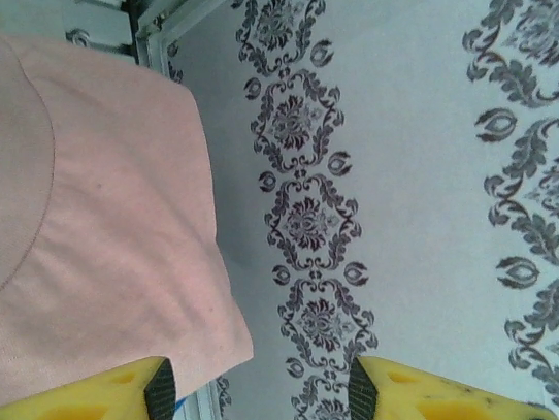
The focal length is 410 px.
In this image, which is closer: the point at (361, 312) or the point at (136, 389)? The point at (136, 389).
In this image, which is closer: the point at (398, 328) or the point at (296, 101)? The point at (398, 328).
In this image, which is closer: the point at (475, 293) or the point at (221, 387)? The point at (475, 293).
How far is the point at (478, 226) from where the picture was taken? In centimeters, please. 17.3 centimetres.
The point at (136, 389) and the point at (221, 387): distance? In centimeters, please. 25.2 centimetres.
